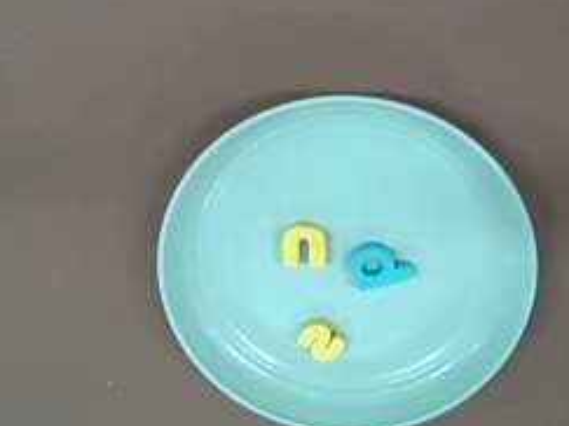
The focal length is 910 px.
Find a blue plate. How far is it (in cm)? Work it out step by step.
Pixel: (361, 167)
Endpoints: (158, 265), (537, 265)
Size in pixels = 537 - 158 = 379 px
True size ≈ 19.9 cm
Depth = focal length × true size / size in pixels = 910 × 19.9 / 379 = 47.8 cm
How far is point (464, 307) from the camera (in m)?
0.495
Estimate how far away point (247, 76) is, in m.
0.464
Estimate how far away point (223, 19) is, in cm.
45.5
